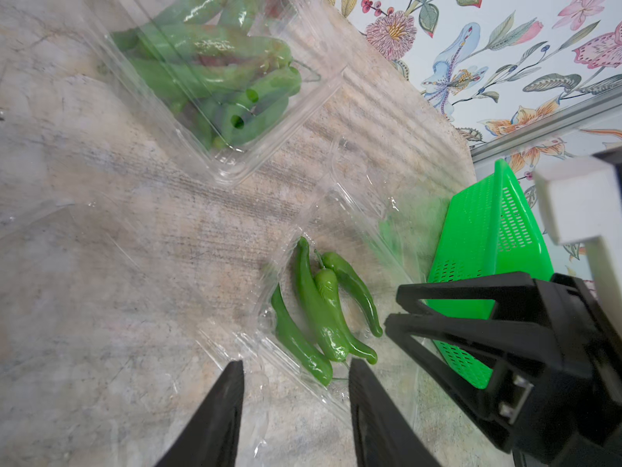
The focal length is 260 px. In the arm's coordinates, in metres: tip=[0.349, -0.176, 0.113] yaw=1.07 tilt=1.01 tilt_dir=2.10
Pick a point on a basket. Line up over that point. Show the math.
Basket: at (486, 234)
Where the gripper would land: (198, 355)
Error right in the image ≈ 0.320 m
Error up in the image ≈ 0.121 m
Image right, in the arm's axes = (cos(yaw), sin(yaw)) = (cos(1.07), sin(1.07)) = (0.480, 0.877)
Image up, in the arm's axes = (-sin(yaw), cos(yaw)) = (-0.877, 0.480)
Move = error right × image right + error up × image up = 0.320 × (0.480, 0.877) + 0.121 × (-0.877, 0.480) = (0.047, 0.339) m
Target = tip + move = (0.349, -0.176) + (0.047, 0.339) = (0.396, 0.163) m
Length of the move = √(0.047² + 0.339²) = 0.342 m
Already lined up (within 0.02 m)? 0.342 ≥ 0.02, so no
